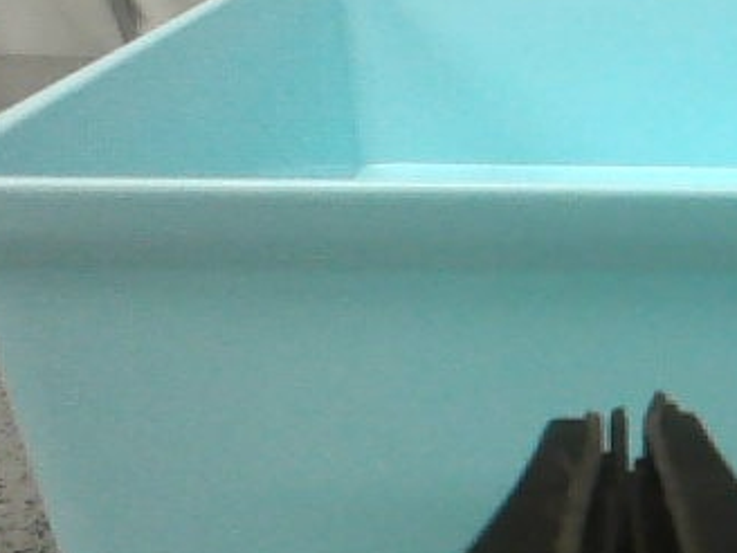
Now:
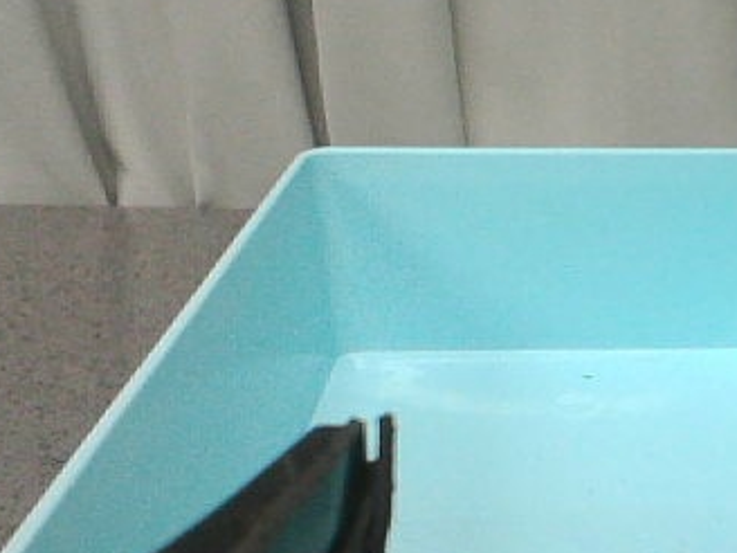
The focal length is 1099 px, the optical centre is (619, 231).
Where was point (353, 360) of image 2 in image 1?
[376, 169]
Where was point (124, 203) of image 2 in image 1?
hidden
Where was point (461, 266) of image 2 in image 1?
[490, 70]
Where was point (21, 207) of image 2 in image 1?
[38, 60]
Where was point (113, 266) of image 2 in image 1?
hidden
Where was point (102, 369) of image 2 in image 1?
hidden
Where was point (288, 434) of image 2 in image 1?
hidden
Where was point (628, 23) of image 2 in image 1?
out of view
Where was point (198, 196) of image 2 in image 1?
hidden
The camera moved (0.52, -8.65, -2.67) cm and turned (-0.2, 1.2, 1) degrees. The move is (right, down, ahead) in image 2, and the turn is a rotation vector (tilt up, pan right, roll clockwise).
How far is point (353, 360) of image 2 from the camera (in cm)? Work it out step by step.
Match in image 1: (376, 169)
Lens distortion: small
With the camera's turn undone = (376, 169) rotated by (0.2, -1.2, -1) degrees = (351, 169)
Disparity in y = 169 - 360 = -191 px
Pixels from centre = 169 - 231 = -62 px
Depth = (focal length * move down - pixels from centre * move ahead) / disparity = (1099 * (-8.65) - (-62) * (-2.67)) / (-191) = (-9506.35 - 165.54) / (-191) = -9671.89 / (-191) = 50.6 cm
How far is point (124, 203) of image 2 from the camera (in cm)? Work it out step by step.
Match in image 1: hidden, so can't triangulate
Depth by eye ≈ 70.6 cm
